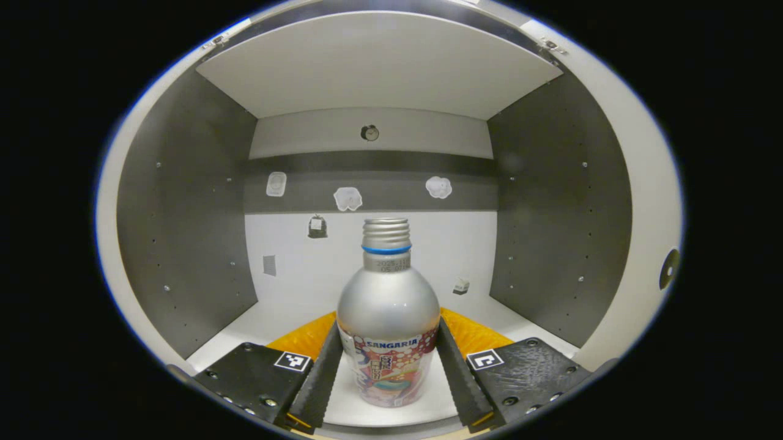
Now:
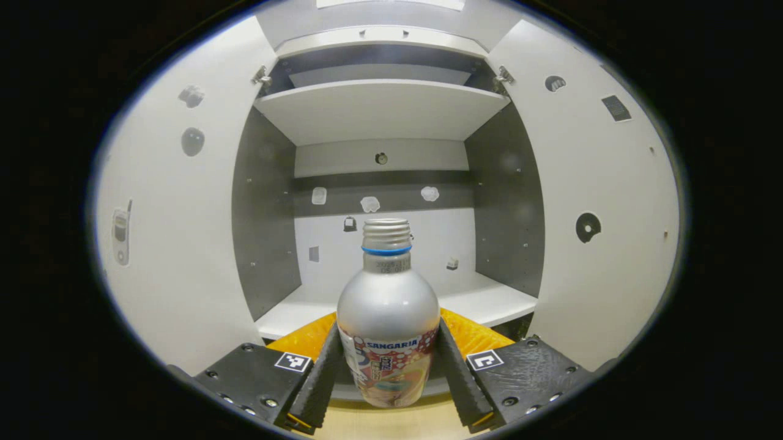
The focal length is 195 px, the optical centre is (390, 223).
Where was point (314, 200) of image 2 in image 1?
[269, 190]
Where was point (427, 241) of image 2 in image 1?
[428, 254]
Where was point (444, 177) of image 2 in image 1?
[458, 166]
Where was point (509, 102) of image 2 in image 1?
[562, 74]
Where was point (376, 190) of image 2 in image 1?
[359, 179]
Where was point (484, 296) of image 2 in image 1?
hidden
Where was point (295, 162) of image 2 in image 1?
[251, 139]
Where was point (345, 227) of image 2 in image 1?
[310, 231]
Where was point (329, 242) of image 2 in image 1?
[289, 250]
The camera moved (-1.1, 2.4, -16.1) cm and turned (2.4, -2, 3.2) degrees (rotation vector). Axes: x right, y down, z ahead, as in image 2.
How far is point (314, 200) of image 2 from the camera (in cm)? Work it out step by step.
Match in image 1: (269, 190)
Lens distortion: too large to triangulate
Depth by eye ≈ 46.4 cm
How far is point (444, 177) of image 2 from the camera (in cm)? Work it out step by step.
Match in image 1: (458, 166)
Lens distortion: too large to triangulate
Depth by eye ≈ 49.8 cm
